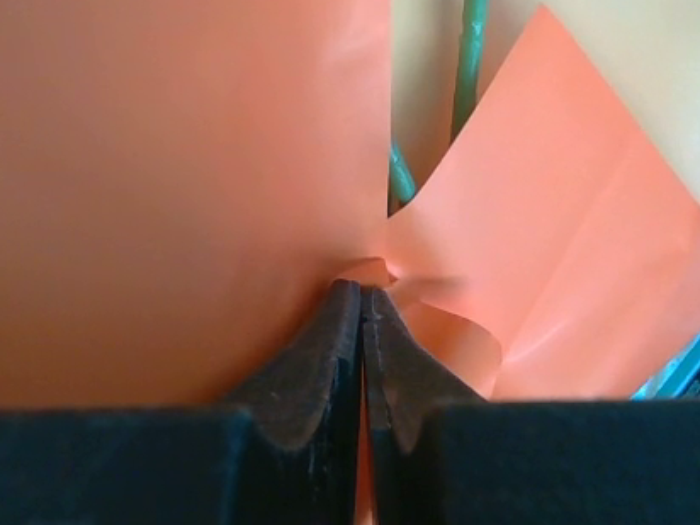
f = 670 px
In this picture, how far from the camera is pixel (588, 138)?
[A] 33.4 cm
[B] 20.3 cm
B
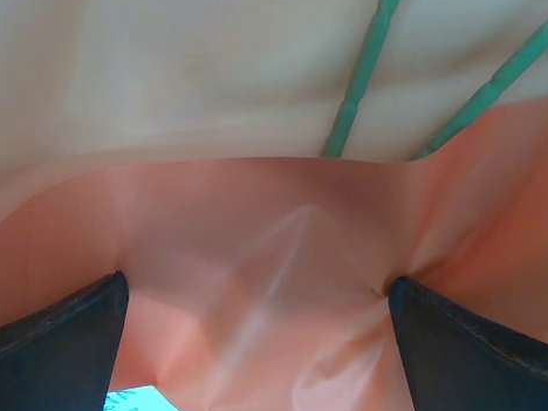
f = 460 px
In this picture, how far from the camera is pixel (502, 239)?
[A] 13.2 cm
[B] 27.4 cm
A
